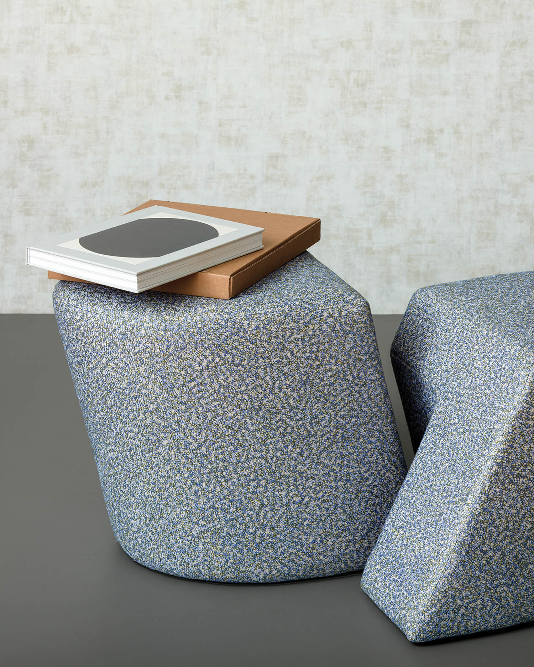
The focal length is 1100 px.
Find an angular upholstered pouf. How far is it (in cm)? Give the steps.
Position in the image: (238, 423)
Endpoints: (54, 301), (382, 522)
Span in pixels = √((382 - 54)² + (522 - 301)²) = 396 px
Real span ≈ 52.8 cm
Depth = focal length × real span / span in pixels = 1100 × 52.8 / 396 = 146.7 cm
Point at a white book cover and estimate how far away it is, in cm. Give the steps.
Position in the image: (146, 248)
Endpoints: (26, 260), (260, 236)
Span in pixels = √((260 - 26)² + (260 - 236)²) = 235 px
Real span ≈ 31.5 cm
Depth = focal length × real span / span in pixels = 1100 × 31.5 / 235 = 147.4 cm
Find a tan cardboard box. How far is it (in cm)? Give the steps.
Position in the image: (246, 265)
Endpoints: (50, 277), (318, 233)
Span in pixels = √((318 - 50)² + (277 - 233)²) = 272 px
Real span ≈ 38.4 cm
Depth = focal length × real span / span in pixels = 1100 × 38.4 / 272 = 155.3 cm
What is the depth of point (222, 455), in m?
1.449
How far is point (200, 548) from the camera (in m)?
1.494
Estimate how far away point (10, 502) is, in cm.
175.5
